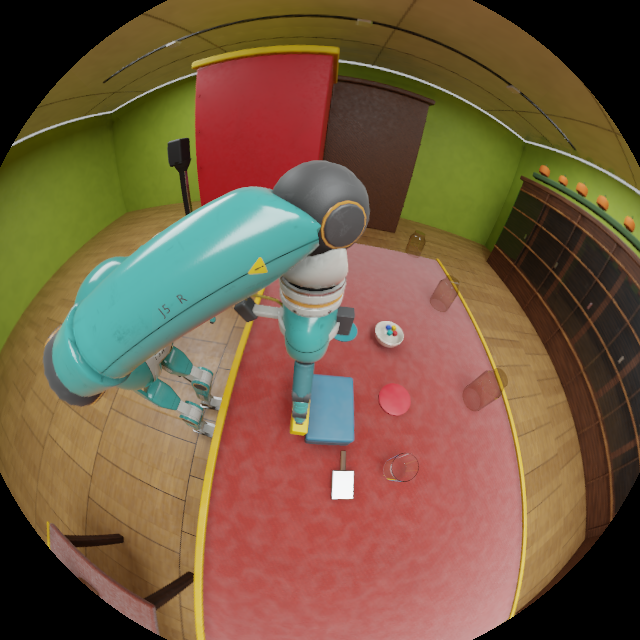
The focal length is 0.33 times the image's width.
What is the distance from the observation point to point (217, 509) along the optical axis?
0.368m

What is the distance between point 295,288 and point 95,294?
0.507ft

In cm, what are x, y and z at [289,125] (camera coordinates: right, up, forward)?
(-29.6, 188.9, 145.1)

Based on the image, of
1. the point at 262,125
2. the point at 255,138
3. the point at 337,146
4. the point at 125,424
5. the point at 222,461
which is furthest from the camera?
the point at 337,146

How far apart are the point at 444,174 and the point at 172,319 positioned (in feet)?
18.114

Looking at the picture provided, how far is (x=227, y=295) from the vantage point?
11.5 centimetres

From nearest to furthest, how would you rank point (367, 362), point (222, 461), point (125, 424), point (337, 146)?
1. point (222, 461)
2. point (367, 362)
3. point (125, 424)
4. point (337, 146)

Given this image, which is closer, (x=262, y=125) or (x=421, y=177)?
(x=262, y=125)

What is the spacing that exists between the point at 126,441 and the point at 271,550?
1.454 meters

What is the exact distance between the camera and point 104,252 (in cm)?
251.0

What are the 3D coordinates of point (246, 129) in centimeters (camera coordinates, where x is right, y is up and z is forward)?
(-74.0, 191.9, 145.2)

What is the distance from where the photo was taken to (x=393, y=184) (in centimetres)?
292.4

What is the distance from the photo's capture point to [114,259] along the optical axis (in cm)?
38.5

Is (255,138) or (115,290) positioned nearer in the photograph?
(115,290)

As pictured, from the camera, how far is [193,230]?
0.093 metres

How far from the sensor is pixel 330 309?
18.3 centimetres

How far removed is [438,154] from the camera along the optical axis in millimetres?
3143

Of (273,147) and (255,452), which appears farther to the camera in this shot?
(273,147)

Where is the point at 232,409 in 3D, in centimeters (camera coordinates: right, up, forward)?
(-27.1, -27.7, 58.5)

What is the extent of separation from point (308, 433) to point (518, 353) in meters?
3.015

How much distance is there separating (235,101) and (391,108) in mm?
2288

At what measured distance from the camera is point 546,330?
2066 millimetres

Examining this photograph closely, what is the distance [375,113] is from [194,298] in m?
3.755
